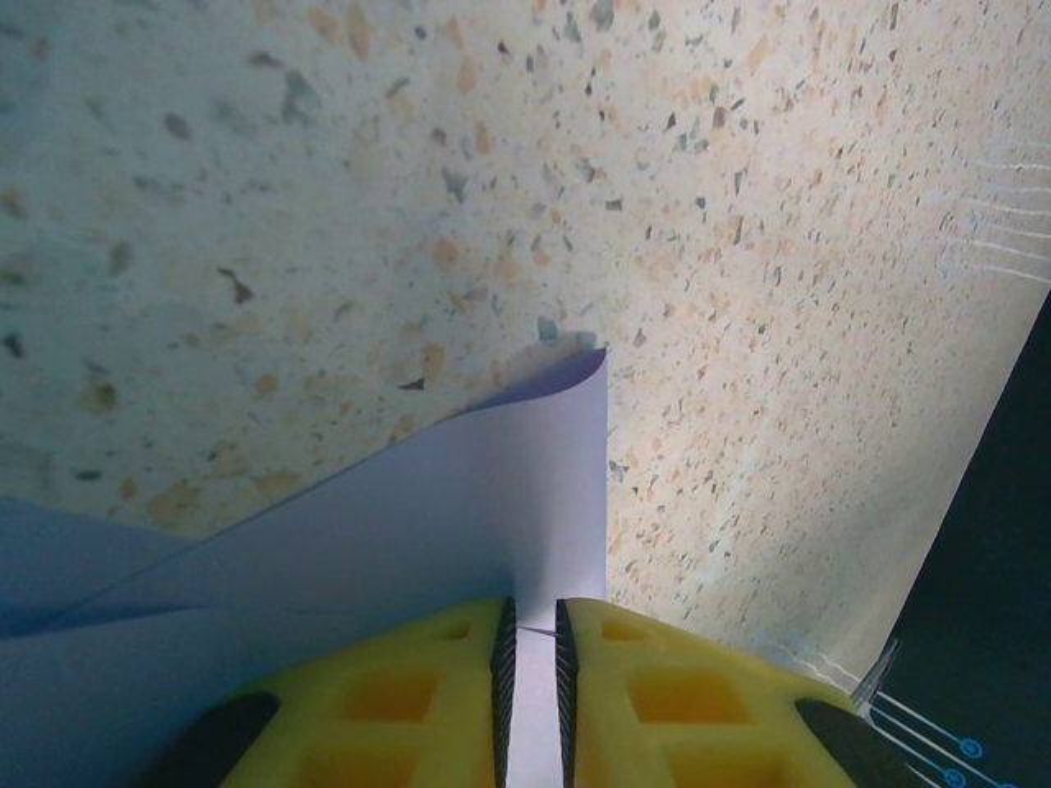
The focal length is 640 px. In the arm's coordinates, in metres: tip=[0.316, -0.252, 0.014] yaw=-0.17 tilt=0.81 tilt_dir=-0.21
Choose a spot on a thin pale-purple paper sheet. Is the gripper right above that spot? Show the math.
Thin pale-purple paper sheet: at (483, 508)
Going straight down, the gripper lands at: (516, 614)
Error right in the image ≈ -0.005 m
Error up in the image ≈ 0.022 m
Image right, in the arm's axes = (cos(yaw), sin(yaw)) = (cos(-0.17), sin(-0.17)) = (0.986, -0.169)
Image up, in the arm's axes = (-sin(yaw), cos(yaw)) = (0.169, 0.986)
Move = error right * image right + error up * image up = -0.005 * (0.986, -0.169) + 0.022 * (0.169, 0.986) = (-0.001, 0.023) m
Target = tip + move = (0.316, -0.252) + (-0.001, 0.023) = (0.315, -0.229) m
Distance to move = sqrt((-0.001)^2 + 0.023^2) = 0.023 m
Lined up (within 0.02 m)? 0.023 >= 0.02, so no
